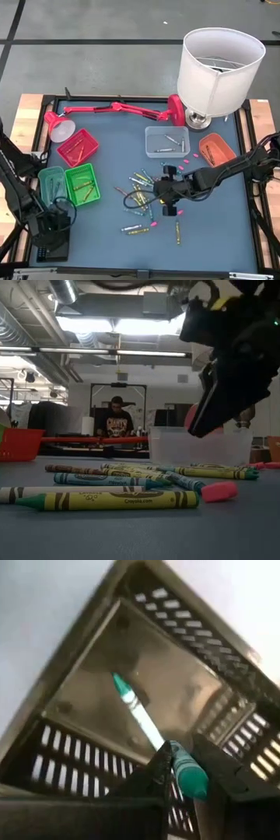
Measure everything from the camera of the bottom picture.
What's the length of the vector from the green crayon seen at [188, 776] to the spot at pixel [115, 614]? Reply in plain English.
The spot at pixel [115, 614] lies at a distance from the green crayon seen at [188, 776] of about 10.1 cm.
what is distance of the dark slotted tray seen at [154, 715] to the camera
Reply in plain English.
The camera sees the dark slotted tray seen at [154, 715] at a depth of 17.7 cm.
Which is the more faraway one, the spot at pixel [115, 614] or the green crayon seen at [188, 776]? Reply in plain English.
Of the spot at pixel [115, 614] and the green crayon seen at [188, 776], the camera is farther from the spot at pixel [115, 614].
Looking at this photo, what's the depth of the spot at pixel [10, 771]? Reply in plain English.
The distance from the camera to the spot at pixel [10, 771] is 11.6 cm.
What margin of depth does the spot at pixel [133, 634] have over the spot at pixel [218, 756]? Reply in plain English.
The distance from the camera to the spot at pixel [133, 634] exceeds that to the spot at pixel [218, 756] by 6.8 cm.
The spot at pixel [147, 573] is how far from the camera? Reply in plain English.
The camera sees the spot at pixel [147, 573] at a depth of 8.9 cm.
